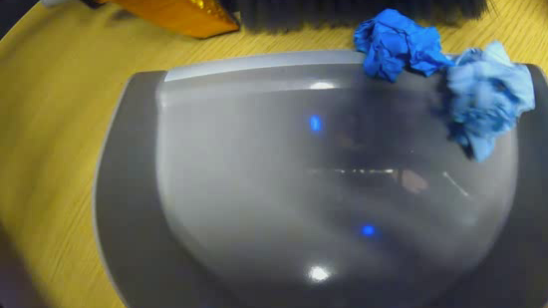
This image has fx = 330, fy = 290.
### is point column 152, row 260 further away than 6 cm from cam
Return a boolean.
True

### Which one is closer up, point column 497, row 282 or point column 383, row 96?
point column 497, row 282

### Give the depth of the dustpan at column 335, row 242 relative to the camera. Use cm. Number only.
14.0

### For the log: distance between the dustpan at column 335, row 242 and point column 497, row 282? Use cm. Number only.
7.9

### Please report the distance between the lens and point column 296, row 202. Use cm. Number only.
15.0

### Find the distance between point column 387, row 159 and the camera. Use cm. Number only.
14.7

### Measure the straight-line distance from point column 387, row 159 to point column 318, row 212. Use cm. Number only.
4.4

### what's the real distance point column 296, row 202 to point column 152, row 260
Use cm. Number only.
7.5

